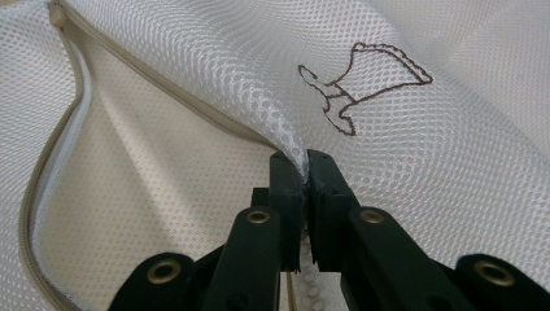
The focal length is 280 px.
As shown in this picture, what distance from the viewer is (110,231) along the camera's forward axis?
16.1 centimetres

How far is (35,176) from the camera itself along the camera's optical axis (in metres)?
0.166

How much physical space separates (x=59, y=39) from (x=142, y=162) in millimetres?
111

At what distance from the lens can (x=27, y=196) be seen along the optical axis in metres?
0.161

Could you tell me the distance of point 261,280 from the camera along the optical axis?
0.179ft

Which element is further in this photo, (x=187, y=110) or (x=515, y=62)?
(x=515, y=62)

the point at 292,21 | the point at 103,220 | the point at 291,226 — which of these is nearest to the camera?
the point at 291,226

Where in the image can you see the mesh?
(302, 158)

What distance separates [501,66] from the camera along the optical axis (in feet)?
0.721

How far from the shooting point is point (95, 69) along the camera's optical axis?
7.72 inches

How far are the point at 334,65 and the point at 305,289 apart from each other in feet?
0.531

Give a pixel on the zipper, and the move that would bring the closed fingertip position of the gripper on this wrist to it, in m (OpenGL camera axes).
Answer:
(162,83), offset (-0.079, 0.052, -0.065)

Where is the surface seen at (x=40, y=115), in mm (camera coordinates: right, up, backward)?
(-153, 26, -183)

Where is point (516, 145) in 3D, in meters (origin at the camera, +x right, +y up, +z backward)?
(0.154, 0.006, -0.178)

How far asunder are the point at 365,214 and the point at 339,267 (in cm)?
1.9

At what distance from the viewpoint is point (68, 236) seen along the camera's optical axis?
157 millimetres

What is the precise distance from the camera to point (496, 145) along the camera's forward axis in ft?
0.580

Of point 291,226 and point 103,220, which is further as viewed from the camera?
point 103,220
